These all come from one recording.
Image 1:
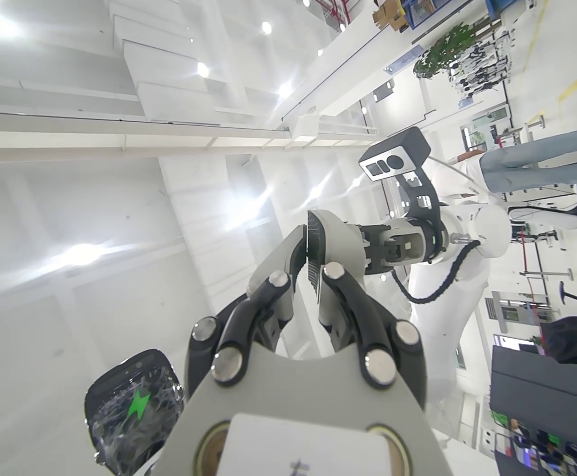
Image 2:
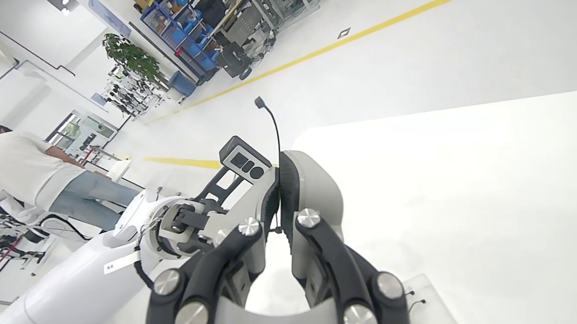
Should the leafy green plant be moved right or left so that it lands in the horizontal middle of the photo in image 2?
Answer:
right
